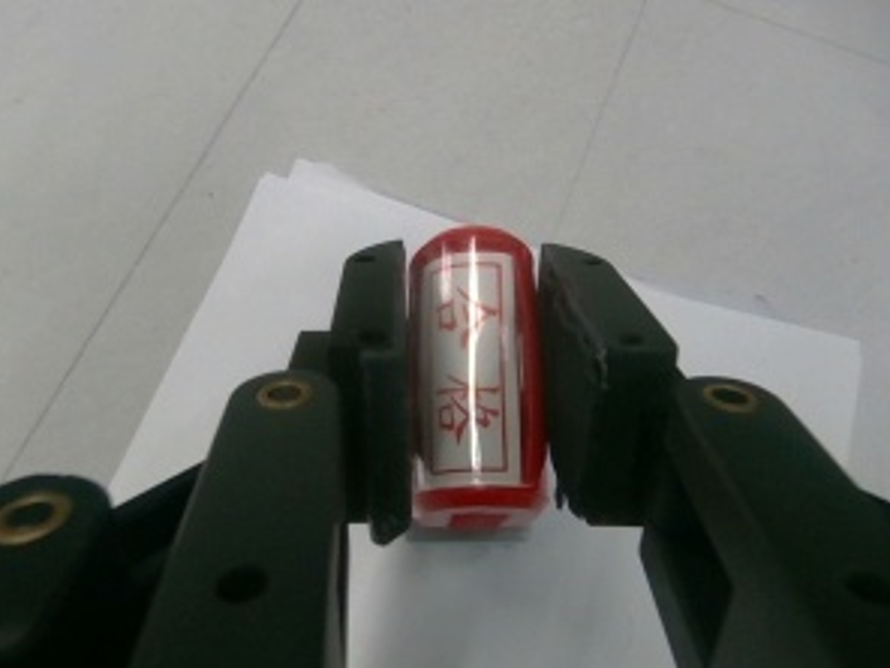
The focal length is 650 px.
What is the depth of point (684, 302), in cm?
15.7
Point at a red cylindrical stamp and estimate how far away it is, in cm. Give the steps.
Position in the image: (473, 293)
Endpoints: (471, 227), (481, 527)
Span in the image = √((481 − 471)² + (527 − 227)²) = 300 px
True span ≈ 4.9 cm
Depth = focal length × true span / span in the image = 650 × 4.9 / 300 = 10.6 cm
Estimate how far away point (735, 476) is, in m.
0.07
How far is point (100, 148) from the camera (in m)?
0.17
